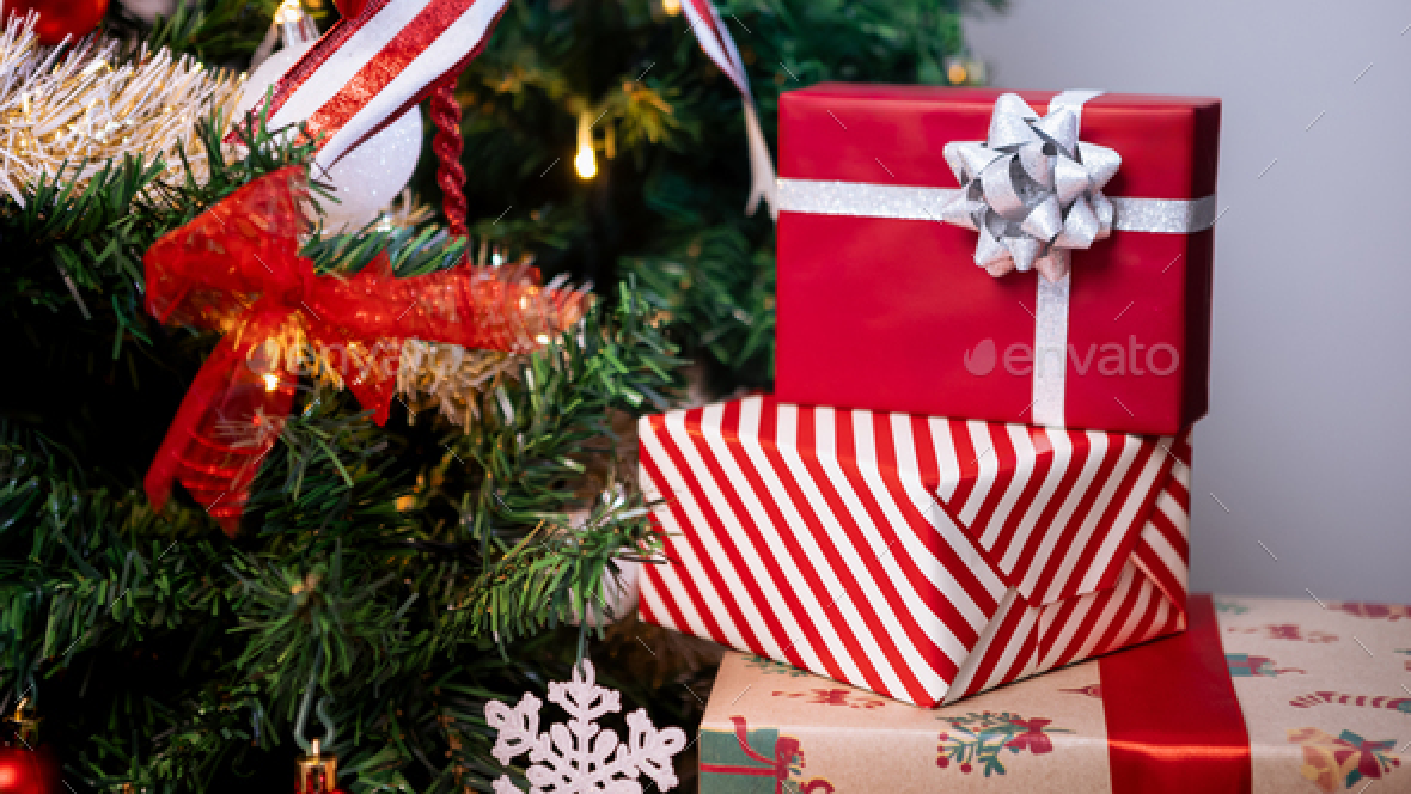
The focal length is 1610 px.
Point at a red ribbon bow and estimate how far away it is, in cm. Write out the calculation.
Pixel: (302, 321)
Edges: (197, 374), (584, 297)
Span in pixels = √((584 − 197)² + (374 − 297)²) = 395 px
True span ≈ 16.4 cm
Distance = focal length × true span / span in pixels = 1610 × 16.4 / 395 = 66.8 cm
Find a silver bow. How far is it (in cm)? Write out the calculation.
Pixel: (1031, 190)
Edges: (1024, 101), (1031, 269)
Span in pixels = √((1031 − 1024)² + (269 − 101)²) = 168 px
True span ≈ 8.0 cm
Distance = focal length × true span / span in pixels = 1610 × 8.0 / 168 = 76.7 cm
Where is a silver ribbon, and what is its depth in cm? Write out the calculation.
Pixel: (1019, 216)
Edges: (780, 182), (1211, 226)
Span in pixels = √((1211 − 780)² + (226 − 182)²) = 433 px
True span ≈ 20.7 cm
Distance = focal length × true span / span in pixels = 1610 × 20.7 / 433 = 77.0 cm
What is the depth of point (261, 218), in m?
0.633
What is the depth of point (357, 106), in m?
0.715
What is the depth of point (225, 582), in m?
0.686
